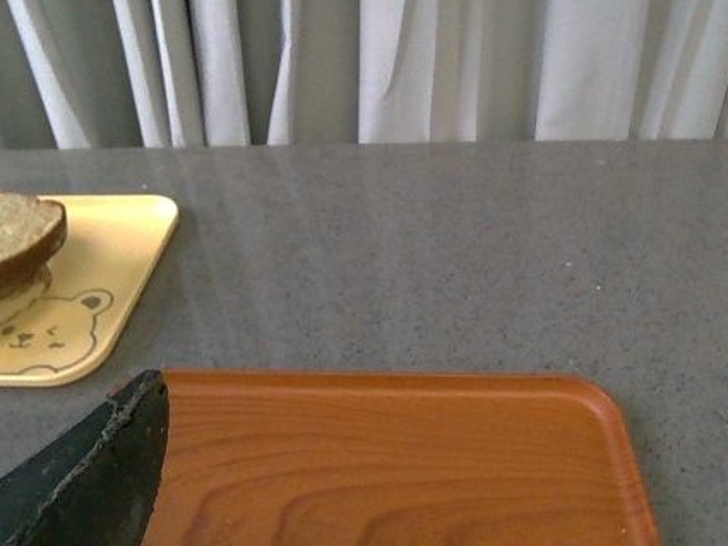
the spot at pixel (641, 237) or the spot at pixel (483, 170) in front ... The spot at pixel (641, 237)
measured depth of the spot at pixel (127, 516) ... 8.9cm
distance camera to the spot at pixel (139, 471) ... 9.1cm
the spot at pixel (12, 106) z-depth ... 75.3cm
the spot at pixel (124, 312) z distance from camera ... 49.9cm
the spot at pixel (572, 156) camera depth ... 68.1cm
